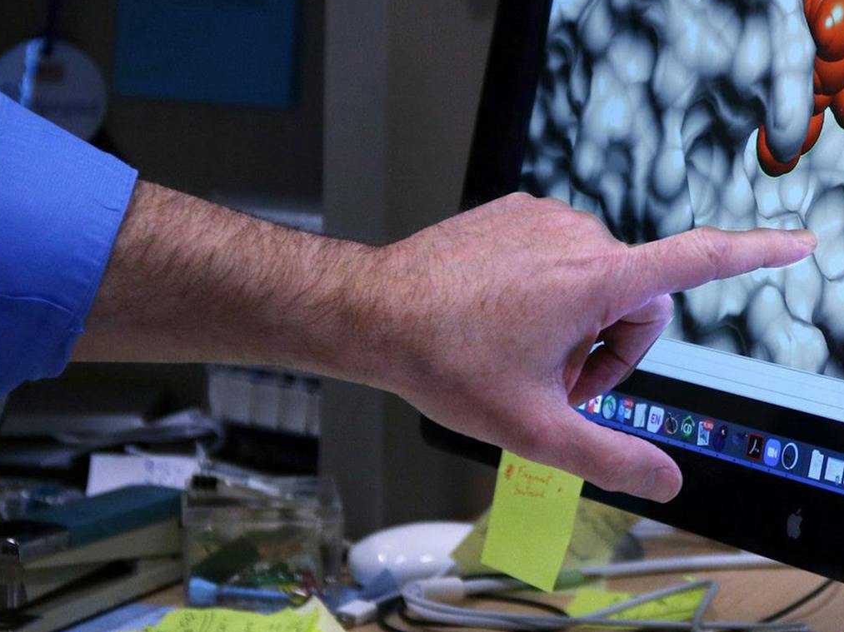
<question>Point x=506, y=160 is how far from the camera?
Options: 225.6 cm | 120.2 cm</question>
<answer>120.2 cm</answer>
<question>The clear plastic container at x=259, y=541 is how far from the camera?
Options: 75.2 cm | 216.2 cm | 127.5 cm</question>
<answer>127.5 cm</answer>
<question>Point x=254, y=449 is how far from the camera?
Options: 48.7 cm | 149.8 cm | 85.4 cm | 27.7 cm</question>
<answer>149.8 cm</answer>
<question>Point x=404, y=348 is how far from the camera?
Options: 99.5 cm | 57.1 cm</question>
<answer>99.5 cm</answer>
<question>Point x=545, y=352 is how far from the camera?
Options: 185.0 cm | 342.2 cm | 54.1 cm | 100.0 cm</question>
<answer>100.0 cm</answer>
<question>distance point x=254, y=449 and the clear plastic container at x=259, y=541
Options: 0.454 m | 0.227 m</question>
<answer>0.227 m</answer>
